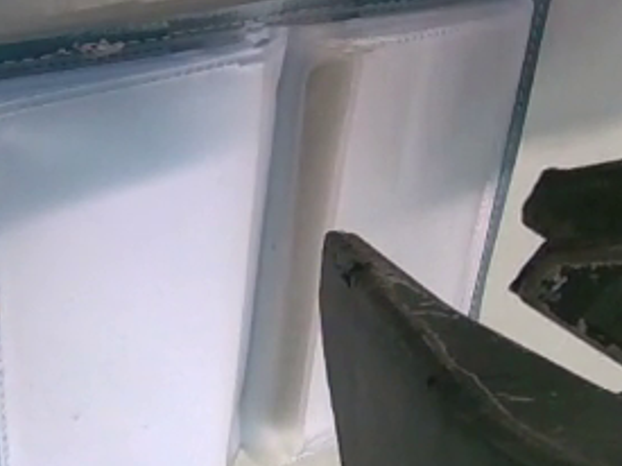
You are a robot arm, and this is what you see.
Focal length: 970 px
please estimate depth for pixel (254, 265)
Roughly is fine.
About 19 centimeters.

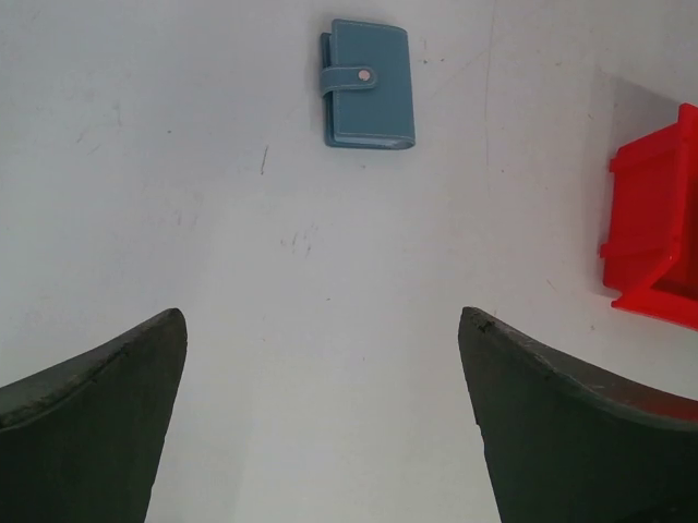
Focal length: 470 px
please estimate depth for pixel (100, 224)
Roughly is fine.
About 34 centimeters.

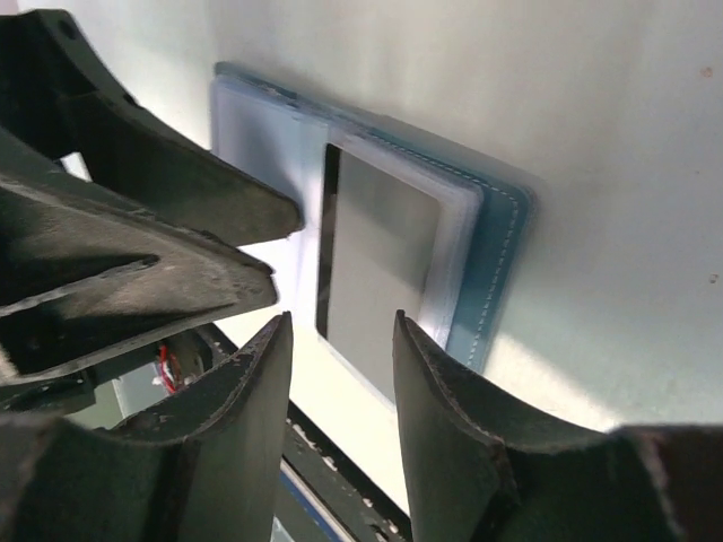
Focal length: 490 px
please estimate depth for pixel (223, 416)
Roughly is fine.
About 7 centimeters.

